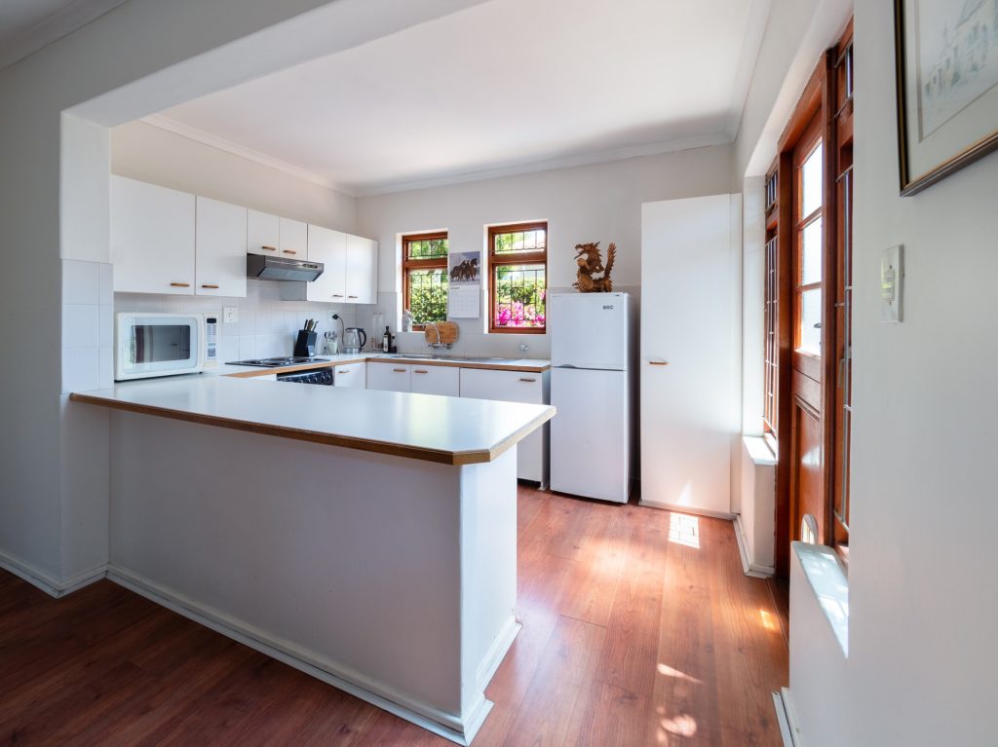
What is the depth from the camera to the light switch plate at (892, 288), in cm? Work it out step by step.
Edge pixels: (892, 246), (892, 322)
Actual size parallel to the image plane ≈ 12.1 cm
Size in the image = 322 − 246 = 76 px
Focal length ≈ 480 px
Distance from the camera = focal length × actual size ÷ size in the image = 480 × 12.1 ÷ 76 = 76.4 cm
